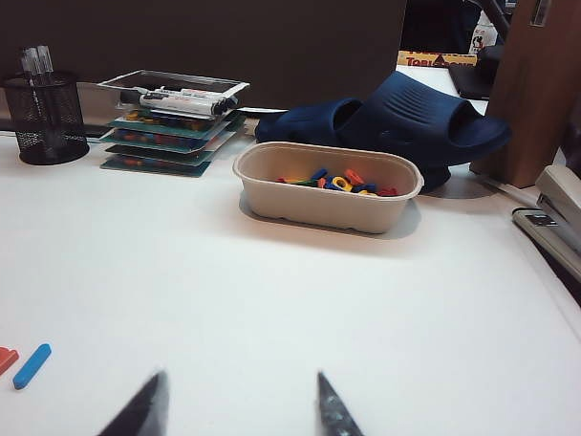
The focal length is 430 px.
How big is the sideways gap from the hand to the stapler at pixel (552, 225), and which way? Tell me briefly. Answer: From here, 27.1 centimeters right.
How far past the fingertips, in the pointing direction, is the stapler at pixel (552, 225)? Tell me briefly. Answer: Around 30.0 centimeters forward.
